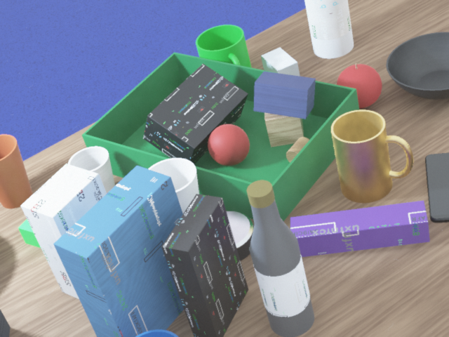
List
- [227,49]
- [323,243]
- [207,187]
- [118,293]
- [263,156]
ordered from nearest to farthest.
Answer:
[118,293] < [323,243] < [207,187] < [263,156] < [227,49]

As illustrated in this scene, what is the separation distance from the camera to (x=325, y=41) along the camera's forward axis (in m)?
1.579

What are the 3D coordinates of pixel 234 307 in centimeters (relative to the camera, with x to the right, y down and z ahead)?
(1.4, 18.6, 116.0)

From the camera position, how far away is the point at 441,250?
117.5cm

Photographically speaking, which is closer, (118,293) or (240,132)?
(118,293)

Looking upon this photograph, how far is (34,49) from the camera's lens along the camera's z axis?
11.109ft

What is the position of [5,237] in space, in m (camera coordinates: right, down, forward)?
(-0.354, 0.112, 1.398)

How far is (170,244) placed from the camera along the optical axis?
1.041 meters

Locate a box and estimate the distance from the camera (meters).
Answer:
(125, 256), 1.065 meters

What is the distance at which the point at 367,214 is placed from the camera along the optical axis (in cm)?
120.4

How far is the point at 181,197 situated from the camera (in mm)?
1254

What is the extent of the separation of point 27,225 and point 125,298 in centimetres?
33.3

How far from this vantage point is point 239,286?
1166 mm

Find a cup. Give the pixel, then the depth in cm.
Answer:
[12,174], 140.9 cm

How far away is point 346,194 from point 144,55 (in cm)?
198.4

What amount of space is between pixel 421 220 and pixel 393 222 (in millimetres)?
38

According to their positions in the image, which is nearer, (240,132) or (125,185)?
(125,185)

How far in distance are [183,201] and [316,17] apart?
48.9 cm

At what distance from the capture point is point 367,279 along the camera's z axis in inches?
45.79
